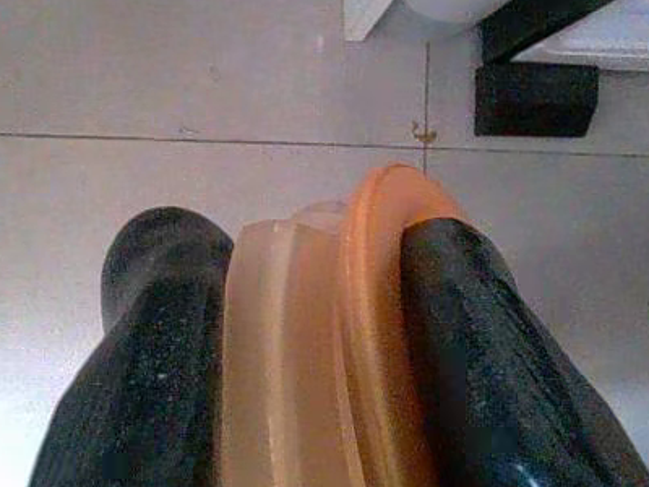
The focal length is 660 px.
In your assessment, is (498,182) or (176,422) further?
(498,182)

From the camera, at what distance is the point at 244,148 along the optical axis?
2.120ft

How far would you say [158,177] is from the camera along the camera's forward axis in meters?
0.633

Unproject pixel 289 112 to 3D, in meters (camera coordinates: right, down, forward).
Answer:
(-0.035, -0.130, 0.652)

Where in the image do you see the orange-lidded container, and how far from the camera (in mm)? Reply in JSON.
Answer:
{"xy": [333, 400], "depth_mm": 72}

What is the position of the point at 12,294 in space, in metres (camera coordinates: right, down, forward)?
(-0.303, 0.050, 0.615)

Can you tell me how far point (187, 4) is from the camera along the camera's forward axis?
63.0 cm

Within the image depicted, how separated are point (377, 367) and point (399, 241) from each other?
0.081ft

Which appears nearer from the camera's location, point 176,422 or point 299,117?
point 176,422

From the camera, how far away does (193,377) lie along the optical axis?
6.8 cm

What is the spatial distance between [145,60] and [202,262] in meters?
0.590

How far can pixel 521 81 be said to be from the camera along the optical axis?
25.59 inches

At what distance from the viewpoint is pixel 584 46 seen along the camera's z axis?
62.5cm

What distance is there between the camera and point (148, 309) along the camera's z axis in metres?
0.076

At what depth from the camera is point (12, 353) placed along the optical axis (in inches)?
24.30

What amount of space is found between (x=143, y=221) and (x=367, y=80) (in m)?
0.579

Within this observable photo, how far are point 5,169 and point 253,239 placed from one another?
0.603m
